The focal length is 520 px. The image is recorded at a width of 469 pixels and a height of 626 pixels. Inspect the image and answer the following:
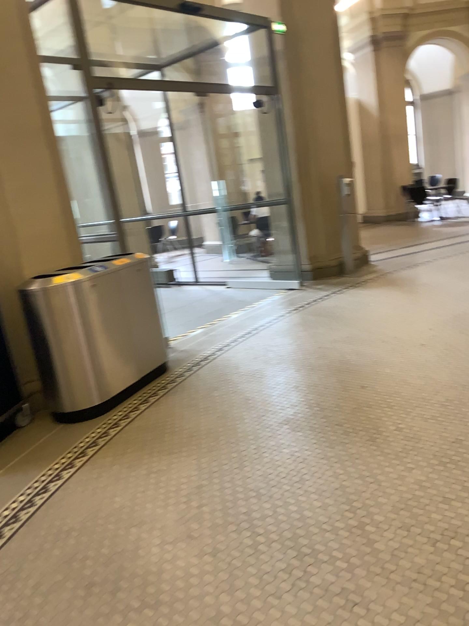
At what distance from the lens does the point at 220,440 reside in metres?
3.04

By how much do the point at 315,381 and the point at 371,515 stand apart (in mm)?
1543

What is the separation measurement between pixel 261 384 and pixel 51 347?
1.49m

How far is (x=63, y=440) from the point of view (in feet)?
11.1

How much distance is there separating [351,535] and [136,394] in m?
2.24

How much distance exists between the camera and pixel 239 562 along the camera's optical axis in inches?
79.9

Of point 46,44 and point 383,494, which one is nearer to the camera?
point 383,494

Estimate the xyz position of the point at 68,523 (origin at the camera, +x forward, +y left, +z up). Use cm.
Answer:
(245, 79, -100)

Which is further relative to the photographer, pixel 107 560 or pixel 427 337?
pixel 427 337

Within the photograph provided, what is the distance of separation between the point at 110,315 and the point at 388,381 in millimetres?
2034

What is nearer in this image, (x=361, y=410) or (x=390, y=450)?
(x=390, y=450)

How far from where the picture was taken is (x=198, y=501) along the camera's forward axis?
2469mm

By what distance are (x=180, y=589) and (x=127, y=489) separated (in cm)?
82

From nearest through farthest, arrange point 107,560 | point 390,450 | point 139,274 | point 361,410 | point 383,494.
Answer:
1. point 107,560
2. point 383,494
3. point 390,450
4. point 361,410
5. point 139,274

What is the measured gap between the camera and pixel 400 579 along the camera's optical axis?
1.83 metres

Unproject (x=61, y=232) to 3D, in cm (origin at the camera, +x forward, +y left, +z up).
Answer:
(421, 142, 64)

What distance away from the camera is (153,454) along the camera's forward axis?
2986 millimetres

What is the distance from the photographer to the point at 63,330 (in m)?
3.45

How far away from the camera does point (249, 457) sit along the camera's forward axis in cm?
279

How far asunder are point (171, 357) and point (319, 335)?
136cm

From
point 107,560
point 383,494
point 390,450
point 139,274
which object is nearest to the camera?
point 107,560

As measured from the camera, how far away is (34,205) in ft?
12.9

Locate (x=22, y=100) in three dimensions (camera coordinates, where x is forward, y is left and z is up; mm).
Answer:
(3873, 1594, 1573)
